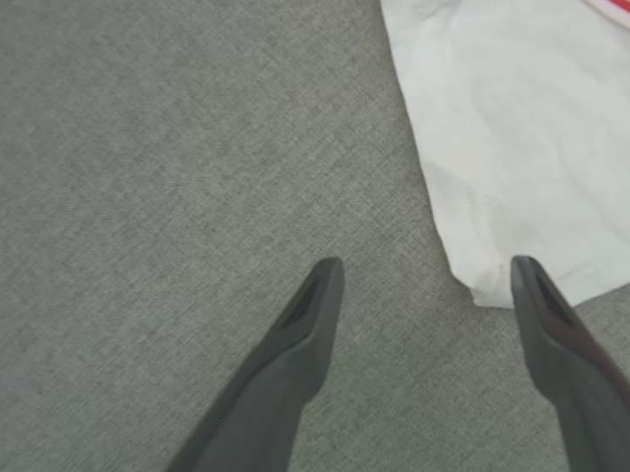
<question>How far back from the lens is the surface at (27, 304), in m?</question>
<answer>0.156m.</answer>
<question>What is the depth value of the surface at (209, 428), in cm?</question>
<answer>6.7cm.</answer>
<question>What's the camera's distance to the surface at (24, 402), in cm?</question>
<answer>15.6cm.</answer>
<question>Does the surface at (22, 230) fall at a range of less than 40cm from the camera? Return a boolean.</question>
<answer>True</answer>
